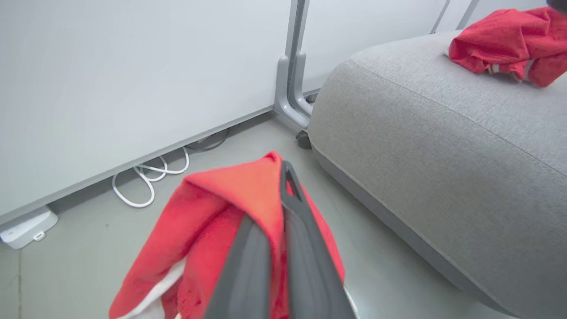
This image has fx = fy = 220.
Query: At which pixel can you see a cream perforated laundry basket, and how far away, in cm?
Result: not in frame
Query: Compute the norm of the vector from point (75, 164) to point (143, 214).
Result: 17.2 centimetres
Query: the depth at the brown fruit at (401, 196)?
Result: not in view
Query: What's the camera's distance to the wall panel at (133, 89)?
Result: 42.2 centimetres
